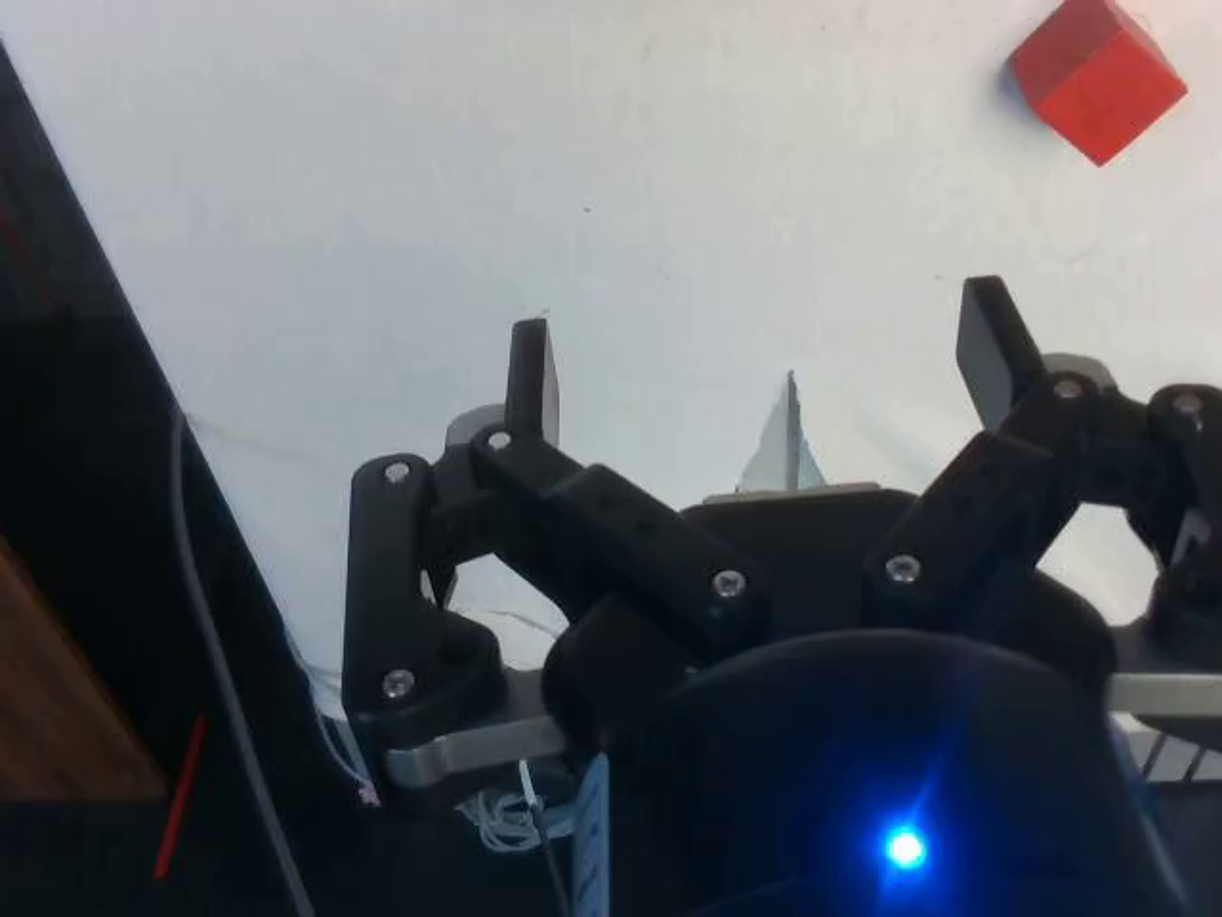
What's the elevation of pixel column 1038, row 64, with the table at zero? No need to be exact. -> 2 centimetres
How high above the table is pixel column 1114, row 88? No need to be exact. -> 5 centimetres
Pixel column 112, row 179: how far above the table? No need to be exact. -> 0 centimetres
